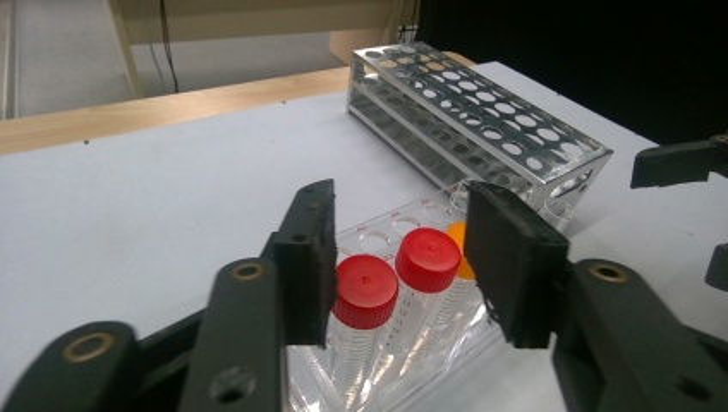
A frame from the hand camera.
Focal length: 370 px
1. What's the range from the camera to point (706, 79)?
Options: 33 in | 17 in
33 in
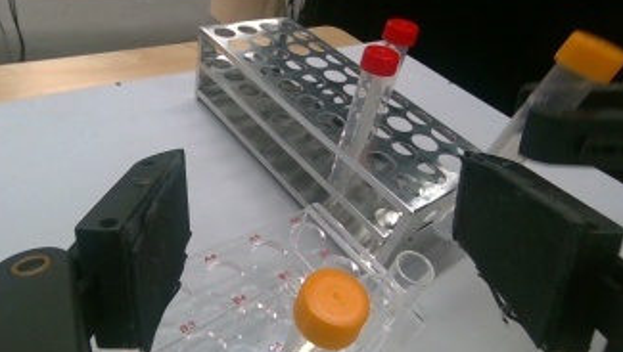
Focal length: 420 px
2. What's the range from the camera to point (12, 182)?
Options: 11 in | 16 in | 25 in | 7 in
11 in
